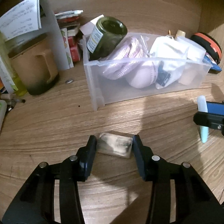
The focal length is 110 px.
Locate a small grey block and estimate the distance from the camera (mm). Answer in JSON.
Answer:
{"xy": [114, 146], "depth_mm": 114}

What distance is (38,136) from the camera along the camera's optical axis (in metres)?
0.131

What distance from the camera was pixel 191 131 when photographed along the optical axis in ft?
0.427

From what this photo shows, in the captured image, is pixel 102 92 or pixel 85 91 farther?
pixel 85 91

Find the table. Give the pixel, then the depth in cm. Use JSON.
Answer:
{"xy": [63, 120], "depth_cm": 14.8}

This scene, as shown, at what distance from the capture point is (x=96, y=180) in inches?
3.96

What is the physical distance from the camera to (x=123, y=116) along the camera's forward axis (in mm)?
152

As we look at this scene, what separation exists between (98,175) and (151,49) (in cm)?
23.0

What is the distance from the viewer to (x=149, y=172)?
2.53 inches

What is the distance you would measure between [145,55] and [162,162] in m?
0.138

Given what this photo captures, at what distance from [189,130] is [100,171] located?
0.143m

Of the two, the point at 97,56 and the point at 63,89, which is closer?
the point at 97,56

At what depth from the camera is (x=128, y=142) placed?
11.4cm

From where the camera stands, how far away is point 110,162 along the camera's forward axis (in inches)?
4.46

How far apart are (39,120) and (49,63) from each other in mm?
94

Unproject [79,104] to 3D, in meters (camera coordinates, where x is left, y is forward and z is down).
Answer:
(0.052, 0.167, -0.012)

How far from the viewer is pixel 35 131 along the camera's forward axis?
0.446 feet

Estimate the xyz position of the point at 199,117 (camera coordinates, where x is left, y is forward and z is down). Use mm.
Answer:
(-110, 99, 7)

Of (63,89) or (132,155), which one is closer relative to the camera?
(132,155)
